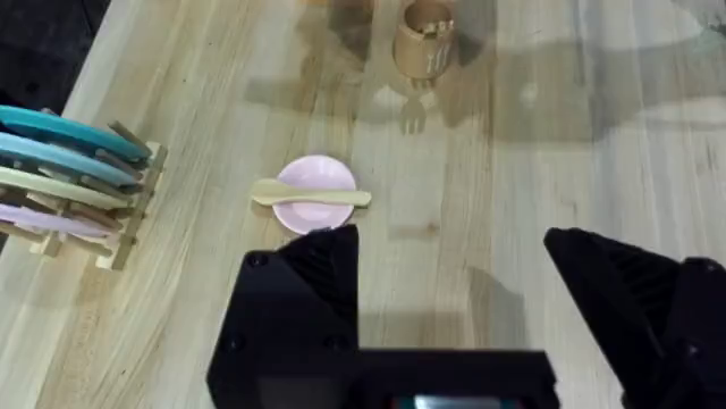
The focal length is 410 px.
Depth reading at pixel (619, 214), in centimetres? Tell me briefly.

Estimated at 37.3 cm.

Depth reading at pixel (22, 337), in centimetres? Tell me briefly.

Estimated at 36.1 cm.

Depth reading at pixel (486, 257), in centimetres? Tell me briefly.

Estimated at 36.6 cm.

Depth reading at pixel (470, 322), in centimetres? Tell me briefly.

Estimated at 34.7 cm.

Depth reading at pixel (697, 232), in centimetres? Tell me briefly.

Estimated at 36.4 cm.

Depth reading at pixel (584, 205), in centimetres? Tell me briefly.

Estimated at 37.8 cm.

